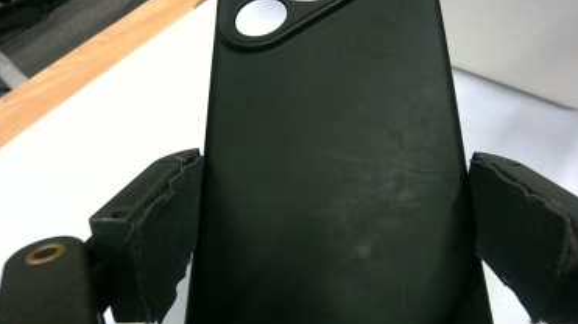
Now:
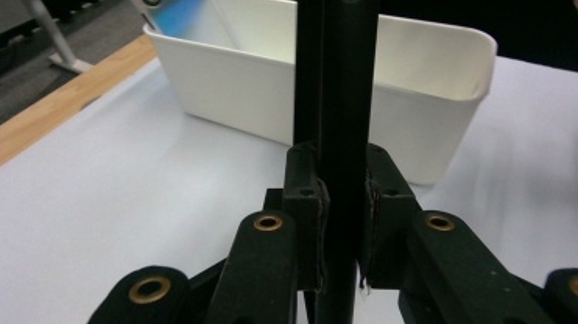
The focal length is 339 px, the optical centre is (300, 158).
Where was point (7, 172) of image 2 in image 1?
[138, 57]
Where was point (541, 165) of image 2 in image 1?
out of view
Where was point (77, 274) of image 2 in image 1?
hidden
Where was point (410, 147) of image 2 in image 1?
[575, 61]
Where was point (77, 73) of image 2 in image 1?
out of view
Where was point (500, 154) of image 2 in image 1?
out of view
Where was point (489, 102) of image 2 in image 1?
out of view
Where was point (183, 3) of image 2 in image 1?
out of view
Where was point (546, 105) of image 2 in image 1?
out of view
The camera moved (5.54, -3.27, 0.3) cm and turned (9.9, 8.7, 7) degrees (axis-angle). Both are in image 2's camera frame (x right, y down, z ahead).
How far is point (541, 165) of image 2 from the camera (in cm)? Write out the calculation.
In image 1: out of view, so can't triangulate
Estimated depth ≈ 28.9 cm
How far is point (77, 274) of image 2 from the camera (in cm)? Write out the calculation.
In image 1: hidden, so can't triangulate
Estimated depth ≈ 23.7 cm
